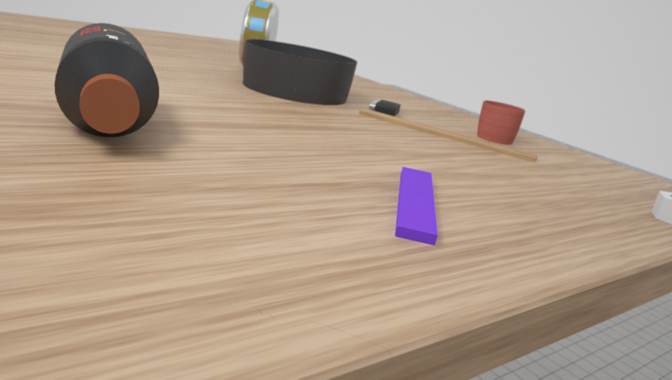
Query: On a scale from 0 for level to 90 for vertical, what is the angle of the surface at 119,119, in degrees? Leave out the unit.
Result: 90
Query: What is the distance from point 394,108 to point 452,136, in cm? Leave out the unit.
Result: 8.2
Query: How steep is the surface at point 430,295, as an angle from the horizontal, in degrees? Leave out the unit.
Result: 0
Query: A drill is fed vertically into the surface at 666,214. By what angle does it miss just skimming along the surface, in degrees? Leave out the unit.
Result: 0
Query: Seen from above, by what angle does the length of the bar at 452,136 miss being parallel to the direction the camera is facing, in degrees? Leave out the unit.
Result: 69
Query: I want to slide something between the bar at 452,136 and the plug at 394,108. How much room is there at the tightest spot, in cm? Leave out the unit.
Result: 1.3
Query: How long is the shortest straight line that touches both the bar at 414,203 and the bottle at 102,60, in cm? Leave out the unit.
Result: 15.2
